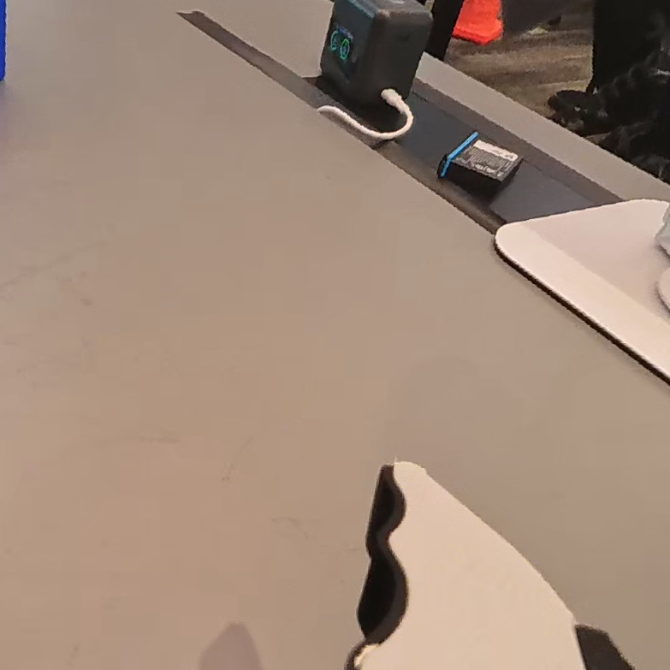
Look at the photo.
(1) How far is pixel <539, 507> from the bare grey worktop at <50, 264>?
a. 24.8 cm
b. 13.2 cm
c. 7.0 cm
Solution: a
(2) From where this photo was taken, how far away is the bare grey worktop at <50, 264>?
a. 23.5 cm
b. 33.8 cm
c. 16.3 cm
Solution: b
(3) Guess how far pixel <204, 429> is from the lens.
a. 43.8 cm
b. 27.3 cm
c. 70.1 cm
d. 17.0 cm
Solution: b
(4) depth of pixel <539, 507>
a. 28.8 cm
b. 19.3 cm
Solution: a
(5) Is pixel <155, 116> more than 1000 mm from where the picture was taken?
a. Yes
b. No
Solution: b
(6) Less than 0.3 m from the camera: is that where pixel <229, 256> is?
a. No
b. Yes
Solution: a
